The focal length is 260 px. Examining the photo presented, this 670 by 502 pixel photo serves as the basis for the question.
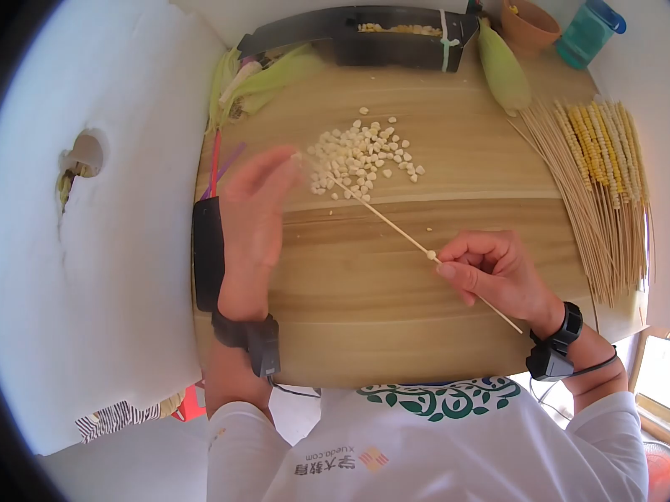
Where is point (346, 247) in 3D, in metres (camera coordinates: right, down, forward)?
(0.014, -0.005, 0.306)

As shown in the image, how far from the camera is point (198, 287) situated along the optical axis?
34.0cm

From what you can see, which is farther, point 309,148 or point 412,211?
point 309,148

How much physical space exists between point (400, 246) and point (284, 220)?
0.149 m

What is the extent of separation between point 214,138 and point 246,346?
1.064 ft

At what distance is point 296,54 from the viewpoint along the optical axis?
12.63 inches

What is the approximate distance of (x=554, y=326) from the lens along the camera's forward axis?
18.1 cm

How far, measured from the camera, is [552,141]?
0.243 metres

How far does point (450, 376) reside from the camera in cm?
26.5

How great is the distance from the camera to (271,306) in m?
0.326

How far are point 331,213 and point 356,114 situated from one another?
14.1 cm

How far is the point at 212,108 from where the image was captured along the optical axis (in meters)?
0.354

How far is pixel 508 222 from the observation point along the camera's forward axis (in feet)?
0.865

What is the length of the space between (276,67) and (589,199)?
20.28 inches

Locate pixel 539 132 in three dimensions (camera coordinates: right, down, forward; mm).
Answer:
(286, -173, 250)

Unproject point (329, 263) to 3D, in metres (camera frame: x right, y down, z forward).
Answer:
(-0.006, 0.014, 0.309)

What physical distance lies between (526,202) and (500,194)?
4.0cm

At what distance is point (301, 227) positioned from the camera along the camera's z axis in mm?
320

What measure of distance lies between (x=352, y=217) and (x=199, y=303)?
25.5 cm
